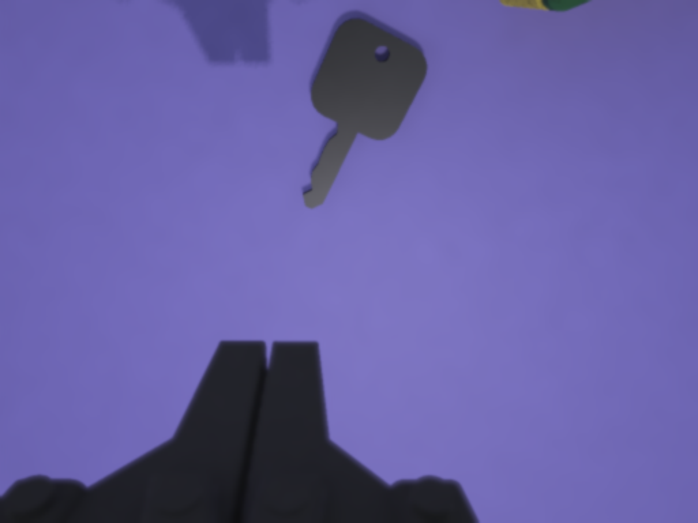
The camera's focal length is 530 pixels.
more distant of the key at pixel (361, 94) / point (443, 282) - Point (443, 282)
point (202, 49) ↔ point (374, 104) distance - 1.9 in
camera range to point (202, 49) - 5.5 in
